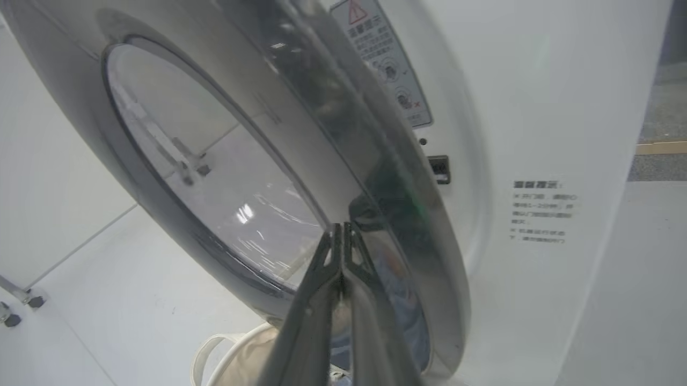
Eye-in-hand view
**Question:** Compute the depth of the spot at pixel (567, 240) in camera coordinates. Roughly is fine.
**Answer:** Maybe 17 centimetres.

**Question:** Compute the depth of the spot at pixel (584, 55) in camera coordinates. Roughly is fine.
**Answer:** Maybe 11 centimetres.

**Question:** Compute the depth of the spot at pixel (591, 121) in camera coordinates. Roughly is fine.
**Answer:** Maybe 12 centimetres.

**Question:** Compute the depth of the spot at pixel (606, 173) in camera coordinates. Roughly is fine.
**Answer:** Maybe 12 centimetres.

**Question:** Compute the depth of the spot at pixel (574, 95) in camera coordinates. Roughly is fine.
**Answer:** Maybe 12 centimetres.

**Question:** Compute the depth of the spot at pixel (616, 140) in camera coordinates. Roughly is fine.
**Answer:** Maybe 12 centimetres.

